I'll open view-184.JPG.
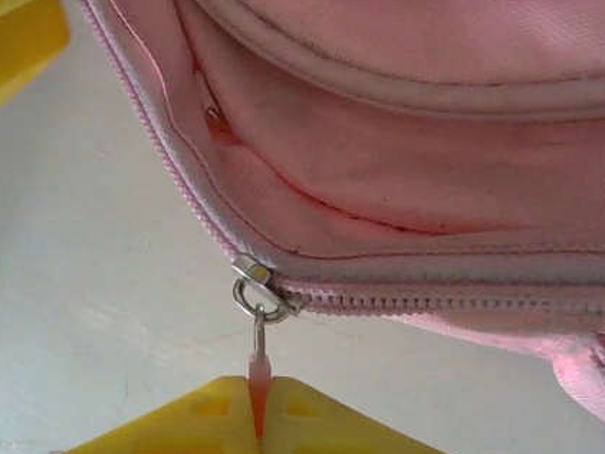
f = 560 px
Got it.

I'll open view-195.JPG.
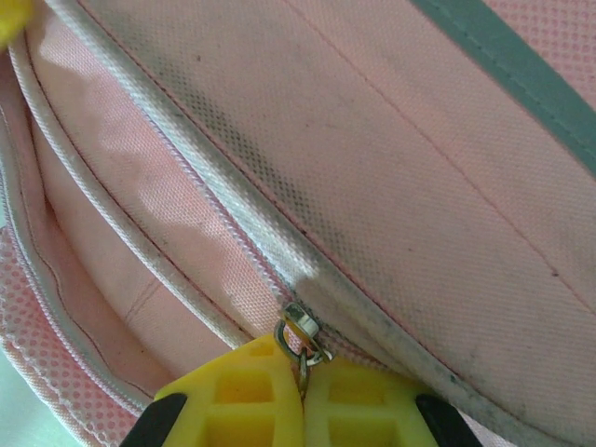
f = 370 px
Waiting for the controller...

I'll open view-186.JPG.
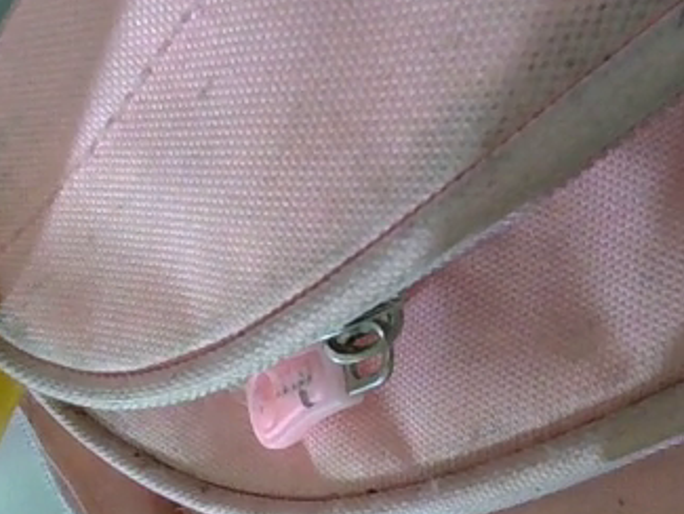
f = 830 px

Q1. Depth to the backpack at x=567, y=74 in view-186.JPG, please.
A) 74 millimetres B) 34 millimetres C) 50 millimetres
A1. A

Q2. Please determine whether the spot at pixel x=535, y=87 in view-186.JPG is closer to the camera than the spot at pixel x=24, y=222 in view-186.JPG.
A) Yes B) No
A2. A

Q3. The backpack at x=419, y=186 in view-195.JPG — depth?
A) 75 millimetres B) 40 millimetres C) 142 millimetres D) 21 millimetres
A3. A

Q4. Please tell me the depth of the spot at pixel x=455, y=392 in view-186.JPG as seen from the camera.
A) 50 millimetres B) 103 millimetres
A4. B

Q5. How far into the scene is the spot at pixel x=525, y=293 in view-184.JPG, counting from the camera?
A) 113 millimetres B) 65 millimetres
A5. A

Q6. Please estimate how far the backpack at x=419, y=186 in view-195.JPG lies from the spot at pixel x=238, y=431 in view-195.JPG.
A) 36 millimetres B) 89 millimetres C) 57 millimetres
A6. C

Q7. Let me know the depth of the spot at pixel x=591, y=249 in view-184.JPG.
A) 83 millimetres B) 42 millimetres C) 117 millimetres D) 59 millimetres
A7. C

